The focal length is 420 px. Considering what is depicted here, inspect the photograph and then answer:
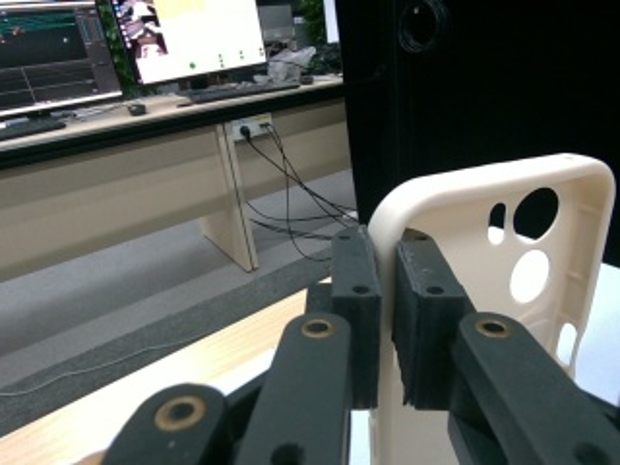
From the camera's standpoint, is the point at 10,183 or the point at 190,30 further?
the point at 190,30

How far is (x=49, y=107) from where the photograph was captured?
1649 millimetres

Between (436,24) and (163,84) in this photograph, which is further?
(163,84)

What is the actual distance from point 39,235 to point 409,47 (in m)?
1.360

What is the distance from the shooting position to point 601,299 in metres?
0.450

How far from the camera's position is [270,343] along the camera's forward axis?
49.7 cm

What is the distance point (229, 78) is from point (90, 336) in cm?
123.7

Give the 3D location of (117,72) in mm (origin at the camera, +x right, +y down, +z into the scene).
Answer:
(-764, -638, 1725)

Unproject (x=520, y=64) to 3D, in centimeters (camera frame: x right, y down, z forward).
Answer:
(56.5, -45.1, 108.1)

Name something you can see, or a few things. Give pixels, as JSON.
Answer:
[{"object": "phone case", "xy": [516, 281]}]

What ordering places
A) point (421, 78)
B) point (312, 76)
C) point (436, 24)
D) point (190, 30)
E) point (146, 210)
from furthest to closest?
point (312, 76) → point (190, 30) → point (146, 210) → point (421, 78) → point (436, 24)

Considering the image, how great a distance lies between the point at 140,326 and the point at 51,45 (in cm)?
108.5

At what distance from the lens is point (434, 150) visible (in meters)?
1.449

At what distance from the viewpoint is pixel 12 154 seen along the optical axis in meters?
0.972

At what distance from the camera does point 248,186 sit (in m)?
1.809

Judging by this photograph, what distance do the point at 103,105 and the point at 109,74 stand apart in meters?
0.123

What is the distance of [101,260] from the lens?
2253 mm

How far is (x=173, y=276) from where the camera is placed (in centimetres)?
202.9
